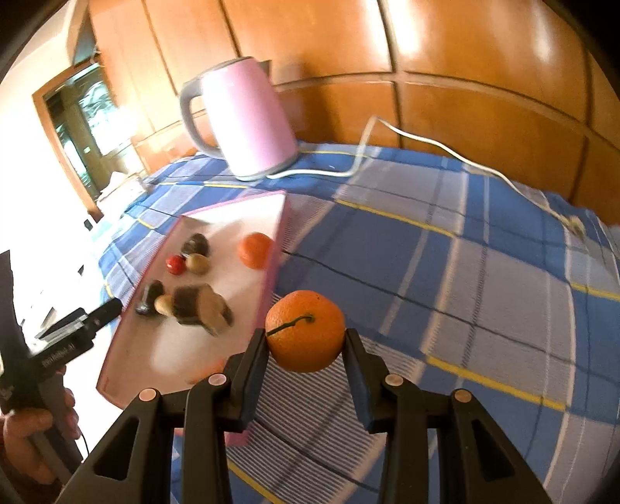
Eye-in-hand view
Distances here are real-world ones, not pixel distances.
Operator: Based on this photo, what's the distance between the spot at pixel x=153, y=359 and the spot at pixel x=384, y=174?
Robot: 413 mm
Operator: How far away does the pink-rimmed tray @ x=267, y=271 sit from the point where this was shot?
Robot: 215 mm
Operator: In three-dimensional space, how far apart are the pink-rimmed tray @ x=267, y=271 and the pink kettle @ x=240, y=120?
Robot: 306 mm
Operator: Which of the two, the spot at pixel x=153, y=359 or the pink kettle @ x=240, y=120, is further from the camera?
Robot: the pink kettle @ x=240, y=120
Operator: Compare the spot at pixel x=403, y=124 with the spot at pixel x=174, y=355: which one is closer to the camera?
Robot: the spot at pixel x=174, y=355
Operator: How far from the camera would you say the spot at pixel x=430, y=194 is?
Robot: 294 mm
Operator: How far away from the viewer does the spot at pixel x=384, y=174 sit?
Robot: 350 mm
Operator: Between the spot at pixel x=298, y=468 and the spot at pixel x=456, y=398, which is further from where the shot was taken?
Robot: the spot at pixel x=298, y=468
